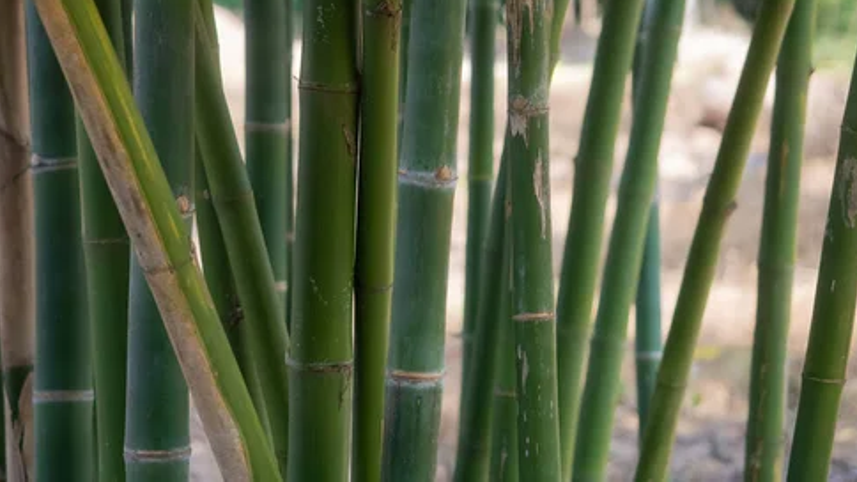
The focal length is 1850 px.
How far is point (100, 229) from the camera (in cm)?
200.7
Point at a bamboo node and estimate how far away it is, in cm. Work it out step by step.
Location: (156, 454)
Endpoints: (124, 456), (190, 454)
Apparent size = √((190 − 124)² + (456 − 454)²) = 66 px
Actual size ≈ 6.8 cm
Depth = focal length × actual size ÷ apparent size = 1850 × 6.8 ÷ 66 = 190.6 cm
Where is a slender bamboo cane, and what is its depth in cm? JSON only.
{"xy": [783, 176], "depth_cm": 274.7}
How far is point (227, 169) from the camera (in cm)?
207.5
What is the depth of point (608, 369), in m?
2.755
